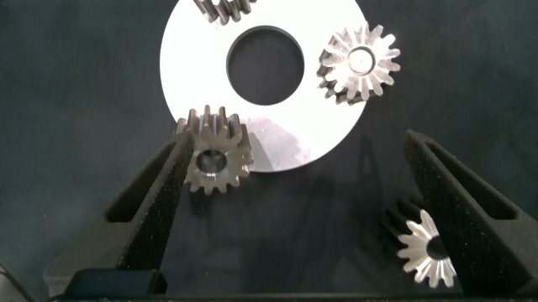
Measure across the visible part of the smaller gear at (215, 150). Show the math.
Actual size ≈ 5.0 cm
Opposite edges: (208, 105), (222, 192)
Size in pixels = sqrt((222 - 208)^2 + (192 - 105)^2) = 88 px
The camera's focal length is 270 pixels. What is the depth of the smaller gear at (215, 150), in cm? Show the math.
Distance = focal length * actual size / size in pixels = 270 * 5.0 / 88 = 15.3 cm
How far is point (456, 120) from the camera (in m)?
0.182
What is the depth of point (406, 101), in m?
0.181
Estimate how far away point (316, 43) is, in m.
0.173
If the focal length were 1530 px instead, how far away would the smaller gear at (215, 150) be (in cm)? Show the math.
Distance = focal length * actual size / size in pixels = 1530 * 5.0 / 88 = 86.9 cm
